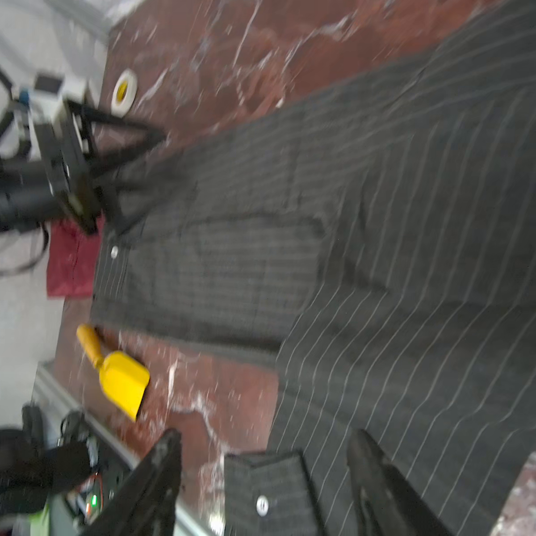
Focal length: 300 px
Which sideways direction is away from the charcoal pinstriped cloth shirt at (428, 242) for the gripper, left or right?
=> Left
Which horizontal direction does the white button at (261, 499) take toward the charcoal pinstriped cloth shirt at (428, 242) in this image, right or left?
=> Right
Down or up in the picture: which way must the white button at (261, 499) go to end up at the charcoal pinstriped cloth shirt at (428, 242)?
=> Up
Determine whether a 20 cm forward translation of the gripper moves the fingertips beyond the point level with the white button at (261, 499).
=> Yes
